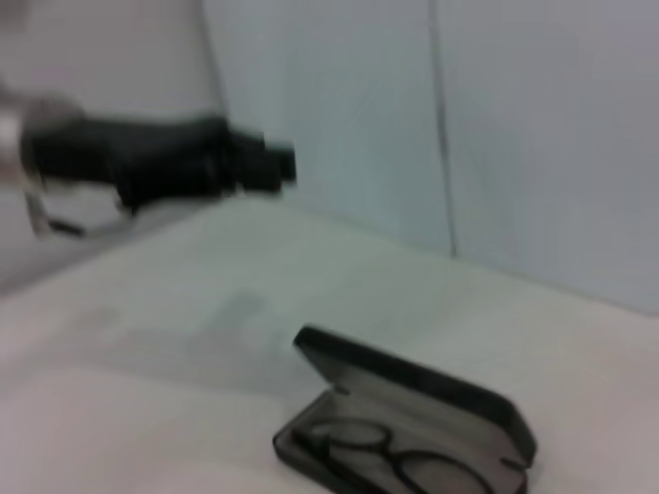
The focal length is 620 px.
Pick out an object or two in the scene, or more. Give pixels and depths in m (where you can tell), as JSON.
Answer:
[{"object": "glasses", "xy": [376, 453]}, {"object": "case", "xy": [414, 385], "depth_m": 0.372}]

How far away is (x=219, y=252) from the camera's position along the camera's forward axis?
2.447 ft

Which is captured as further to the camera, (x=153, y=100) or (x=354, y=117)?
(x=153, y=100)

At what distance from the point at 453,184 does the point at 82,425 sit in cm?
38.2

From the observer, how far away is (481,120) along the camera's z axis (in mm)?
538

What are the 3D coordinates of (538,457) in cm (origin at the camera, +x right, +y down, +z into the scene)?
(12.6, 13.0, 39.3)

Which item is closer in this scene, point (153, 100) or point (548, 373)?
point (548, 373)

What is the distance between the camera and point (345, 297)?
1.975 ft

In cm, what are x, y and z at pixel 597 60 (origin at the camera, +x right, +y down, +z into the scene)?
(18.2, -13.2, 44.0)

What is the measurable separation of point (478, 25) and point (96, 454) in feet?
1.45

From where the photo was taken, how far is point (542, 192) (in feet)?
1.71

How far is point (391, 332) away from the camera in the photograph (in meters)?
0.54

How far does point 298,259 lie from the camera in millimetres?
691

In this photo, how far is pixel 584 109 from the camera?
463 millimetres

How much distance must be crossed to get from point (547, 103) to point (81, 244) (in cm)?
60.6

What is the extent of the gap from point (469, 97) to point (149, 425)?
1.228 ft

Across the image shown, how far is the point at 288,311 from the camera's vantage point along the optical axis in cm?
59.8

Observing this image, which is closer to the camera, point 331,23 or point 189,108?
point 331,23
